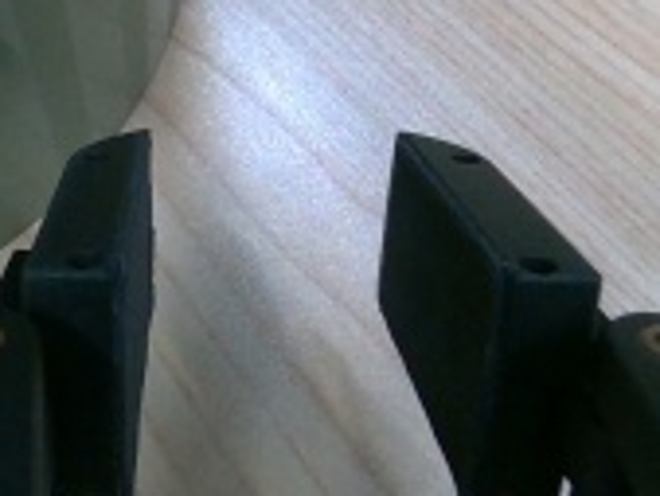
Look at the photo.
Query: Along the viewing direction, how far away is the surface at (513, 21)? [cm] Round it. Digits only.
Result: 16
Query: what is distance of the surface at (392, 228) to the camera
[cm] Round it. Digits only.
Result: 10
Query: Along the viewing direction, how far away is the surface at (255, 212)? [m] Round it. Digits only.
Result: 0.14
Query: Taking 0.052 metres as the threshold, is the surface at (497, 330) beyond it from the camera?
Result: Yes
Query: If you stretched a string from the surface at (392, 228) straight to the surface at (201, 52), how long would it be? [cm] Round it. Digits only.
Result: 7
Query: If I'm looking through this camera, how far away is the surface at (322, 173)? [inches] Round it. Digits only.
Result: 6
